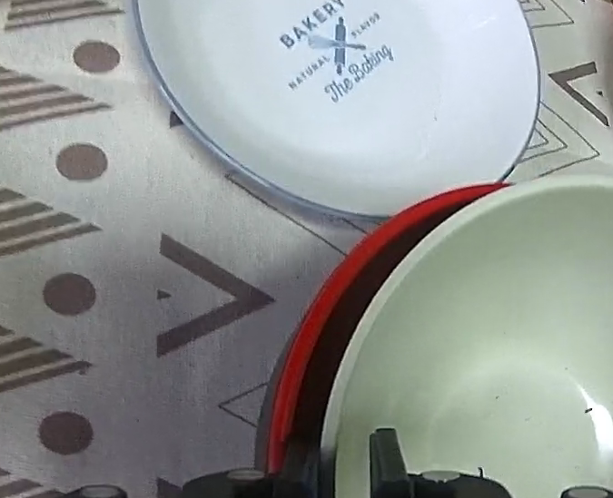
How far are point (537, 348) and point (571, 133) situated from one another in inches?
5.93

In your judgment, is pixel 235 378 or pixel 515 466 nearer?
pixel 515 466

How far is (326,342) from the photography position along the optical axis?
0.152 meters

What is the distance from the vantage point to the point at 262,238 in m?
0.243

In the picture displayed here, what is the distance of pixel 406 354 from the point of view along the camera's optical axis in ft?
0.599

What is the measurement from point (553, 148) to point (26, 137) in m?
0.231

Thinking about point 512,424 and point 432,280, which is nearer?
point 432,280

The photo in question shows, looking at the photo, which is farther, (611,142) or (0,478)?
(611,142)

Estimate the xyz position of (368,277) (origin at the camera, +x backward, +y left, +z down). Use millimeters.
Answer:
(-161, -15, 7)

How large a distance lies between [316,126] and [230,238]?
0.057 m

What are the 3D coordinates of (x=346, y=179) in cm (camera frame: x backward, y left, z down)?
(-25.7, -1.5, -2.7)

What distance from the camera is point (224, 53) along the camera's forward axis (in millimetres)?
254

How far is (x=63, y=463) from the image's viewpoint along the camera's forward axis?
199mm

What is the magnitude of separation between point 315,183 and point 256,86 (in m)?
0.045

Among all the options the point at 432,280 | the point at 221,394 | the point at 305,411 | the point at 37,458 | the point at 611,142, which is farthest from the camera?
the point at 611,142

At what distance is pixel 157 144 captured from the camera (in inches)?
9.34

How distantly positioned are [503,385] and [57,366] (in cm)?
14.3

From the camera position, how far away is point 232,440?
221mm

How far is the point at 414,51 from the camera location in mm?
285

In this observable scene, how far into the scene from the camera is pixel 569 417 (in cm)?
20.6

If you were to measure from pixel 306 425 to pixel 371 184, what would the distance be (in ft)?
0.447

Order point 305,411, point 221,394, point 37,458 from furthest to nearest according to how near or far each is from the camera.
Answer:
point 221,394 > point 37,458 > point 305,411

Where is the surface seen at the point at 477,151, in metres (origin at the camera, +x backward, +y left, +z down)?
(-0.262, -0.068, -0.040)
